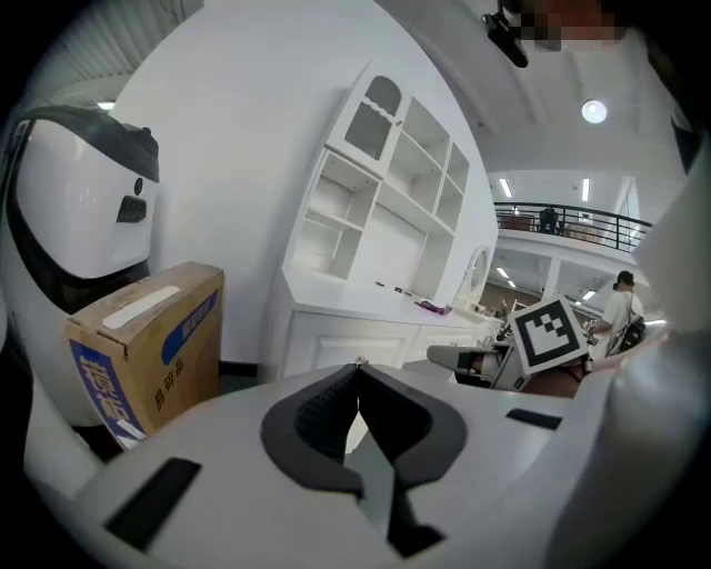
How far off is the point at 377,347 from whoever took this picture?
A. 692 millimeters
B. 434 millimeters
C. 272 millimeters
B.
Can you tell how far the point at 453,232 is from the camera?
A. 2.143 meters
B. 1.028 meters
B.
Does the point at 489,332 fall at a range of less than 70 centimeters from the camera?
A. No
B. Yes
A.
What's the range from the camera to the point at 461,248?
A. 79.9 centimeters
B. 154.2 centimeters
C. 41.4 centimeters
B.
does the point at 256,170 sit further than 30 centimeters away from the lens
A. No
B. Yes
B.
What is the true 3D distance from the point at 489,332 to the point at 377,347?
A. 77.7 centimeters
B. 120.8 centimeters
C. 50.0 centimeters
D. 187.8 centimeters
D.
